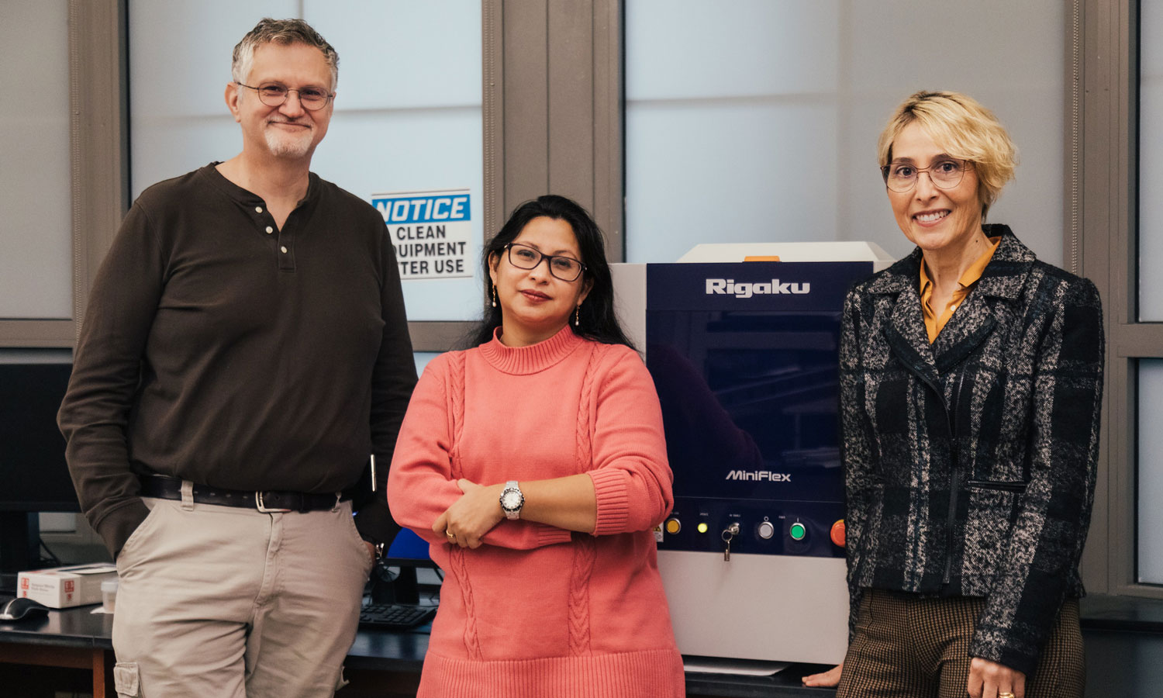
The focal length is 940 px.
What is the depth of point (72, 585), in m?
2.229
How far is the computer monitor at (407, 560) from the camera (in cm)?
225.8
